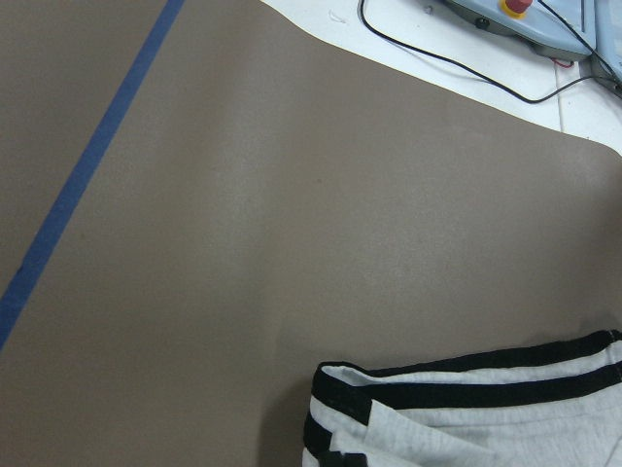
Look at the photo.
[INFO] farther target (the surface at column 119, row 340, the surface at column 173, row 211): the surface at column 173, row 211
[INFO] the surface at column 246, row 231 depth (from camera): 246mm
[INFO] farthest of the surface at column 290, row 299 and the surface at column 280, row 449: the surface at column 290, row 299
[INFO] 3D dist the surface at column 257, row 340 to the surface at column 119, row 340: 63mm
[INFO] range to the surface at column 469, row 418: 234mm
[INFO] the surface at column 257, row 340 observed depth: 223mm
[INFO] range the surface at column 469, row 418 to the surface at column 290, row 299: 112mm
